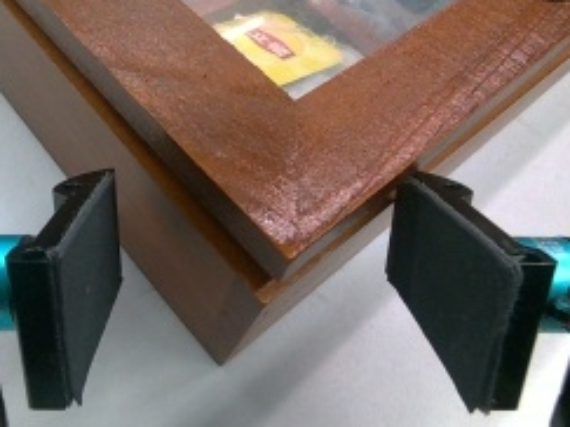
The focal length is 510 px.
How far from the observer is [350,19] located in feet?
0.437

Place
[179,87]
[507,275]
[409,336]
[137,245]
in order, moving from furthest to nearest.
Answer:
[409,336] → [137,245] → [179,87] → [507,275]

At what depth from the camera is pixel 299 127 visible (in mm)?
88

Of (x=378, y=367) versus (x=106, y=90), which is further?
(x=378, y=367)

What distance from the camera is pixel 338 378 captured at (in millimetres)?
139

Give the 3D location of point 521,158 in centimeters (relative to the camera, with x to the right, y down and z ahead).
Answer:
(8.5, -2.0, 19.8)

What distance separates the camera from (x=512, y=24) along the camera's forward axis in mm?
116

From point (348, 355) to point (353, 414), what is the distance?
1.5 centimetres

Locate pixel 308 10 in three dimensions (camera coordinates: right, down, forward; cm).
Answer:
(0.6, -5.2, 13.1)

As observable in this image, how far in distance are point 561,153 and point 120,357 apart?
0.571 feet

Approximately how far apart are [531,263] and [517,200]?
121mm

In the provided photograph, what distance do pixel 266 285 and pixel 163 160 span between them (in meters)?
0.033

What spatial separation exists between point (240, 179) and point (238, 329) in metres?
0.035

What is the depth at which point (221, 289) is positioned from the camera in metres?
0.104

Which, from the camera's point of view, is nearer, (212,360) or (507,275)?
(507,275)

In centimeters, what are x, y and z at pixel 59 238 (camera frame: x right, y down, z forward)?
(-3.3, 0.4, 7.1)

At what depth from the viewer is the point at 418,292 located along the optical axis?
9.8 centimetres

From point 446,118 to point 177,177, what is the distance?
0.052 meters

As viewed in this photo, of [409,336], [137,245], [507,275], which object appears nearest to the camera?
[507,275]

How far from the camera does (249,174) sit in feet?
0.310

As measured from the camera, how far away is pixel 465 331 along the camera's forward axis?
0.086 m

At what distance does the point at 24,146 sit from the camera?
147 millimetres

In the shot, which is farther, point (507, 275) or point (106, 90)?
point (106, 90)
